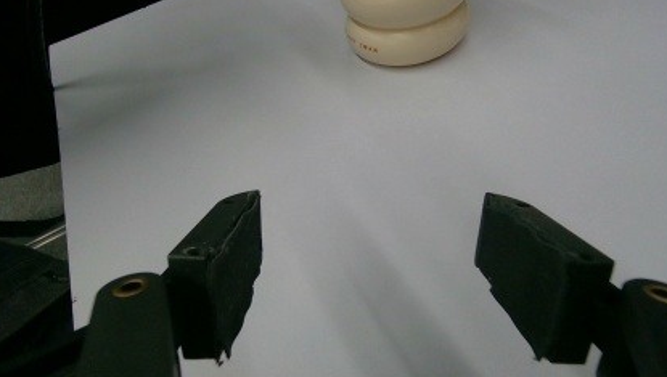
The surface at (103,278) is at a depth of 22.0 cm.
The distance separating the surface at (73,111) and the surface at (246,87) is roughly 18.9 cm.
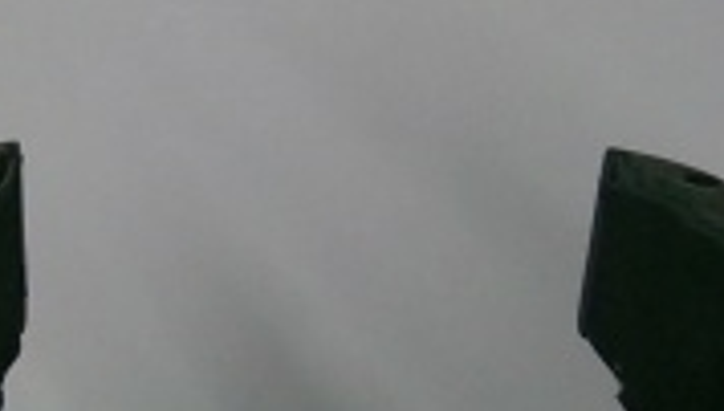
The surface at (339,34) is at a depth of 20.7 cm.
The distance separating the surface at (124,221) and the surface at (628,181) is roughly 11.4 cm.
